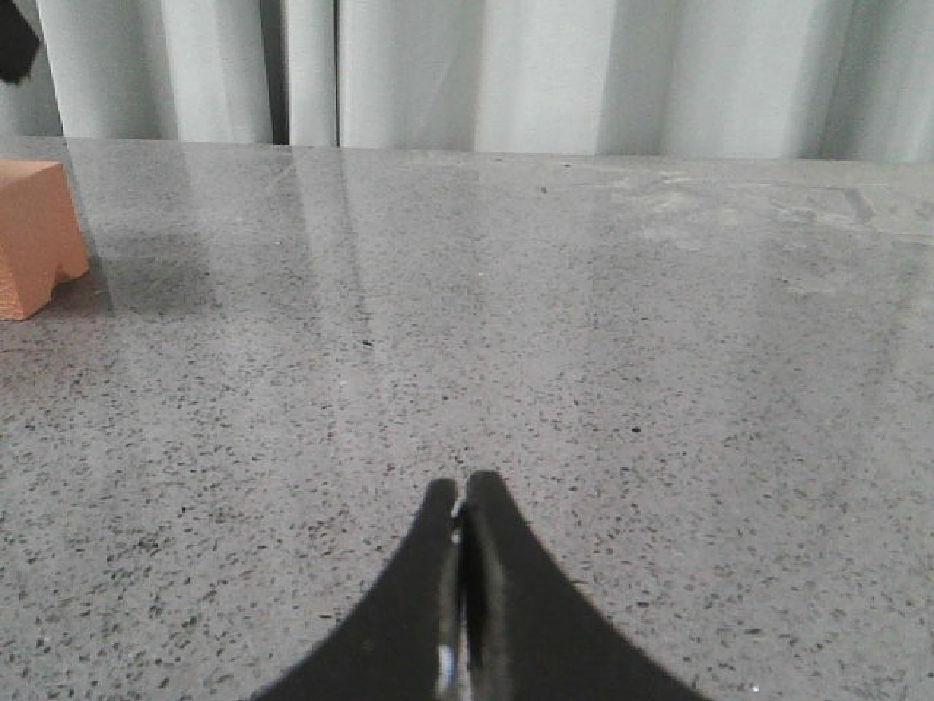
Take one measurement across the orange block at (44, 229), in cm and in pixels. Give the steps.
Real span ≈ 7.0 cm
Edges: (44, 161), (44, 304)
Span in pixels = 304 - 161 = 143 px
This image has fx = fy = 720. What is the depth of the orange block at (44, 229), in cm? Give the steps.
Distance = focal length × real span / span in pixels = 720 × 7.0 / 143 = 35.2 cm
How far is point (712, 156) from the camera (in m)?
0.63
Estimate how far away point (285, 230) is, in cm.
45.8
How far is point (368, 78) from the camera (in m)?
0.62
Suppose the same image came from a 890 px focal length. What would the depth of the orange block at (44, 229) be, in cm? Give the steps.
Distance = focal length × real span / span in pixels = 890 × 7.0 / 143 = 43.6 cm
